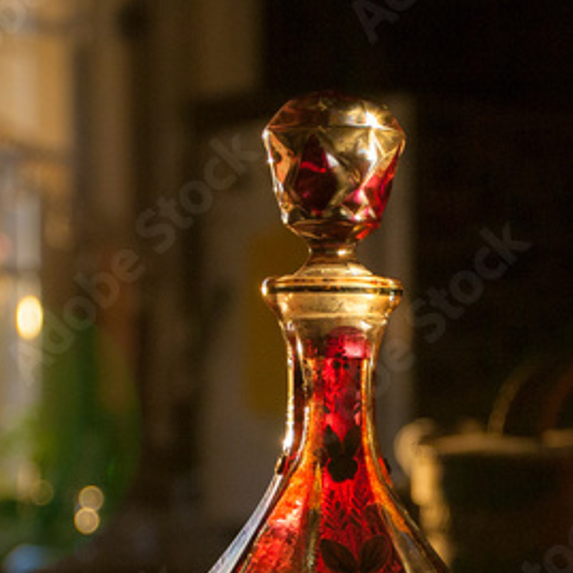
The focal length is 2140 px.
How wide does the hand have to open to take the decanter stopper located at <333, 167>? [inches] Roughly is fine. About 2 in, judging by the image.
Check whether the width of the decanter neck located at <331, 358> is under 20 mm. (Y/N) N
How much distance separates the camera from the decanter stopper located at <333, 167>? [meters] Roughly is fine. 0.79 m, roughly.
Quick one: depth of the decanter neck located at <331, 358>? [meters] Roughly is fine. About 0.80 m from the camera.
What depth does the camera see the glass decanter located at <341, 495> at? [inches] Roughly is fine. Estimated at 31 in.
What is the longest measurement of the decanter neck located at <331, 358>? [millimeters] My estimate is 67 mm.
